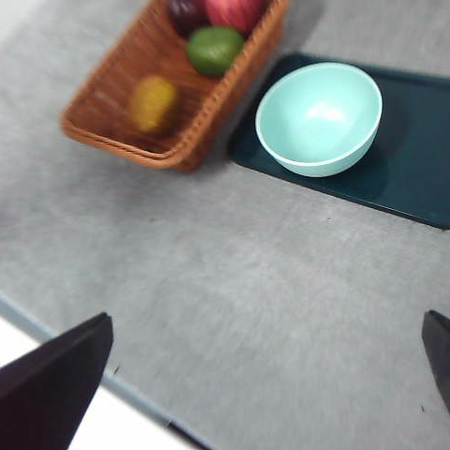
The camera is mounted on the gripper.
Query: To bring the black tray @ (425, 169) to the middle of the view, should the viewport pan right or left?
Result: Right
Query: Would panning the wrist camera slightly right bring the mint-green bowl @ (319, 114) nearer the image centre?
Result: Yes
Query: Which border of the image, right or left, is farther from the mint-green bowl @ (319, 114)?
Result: Left
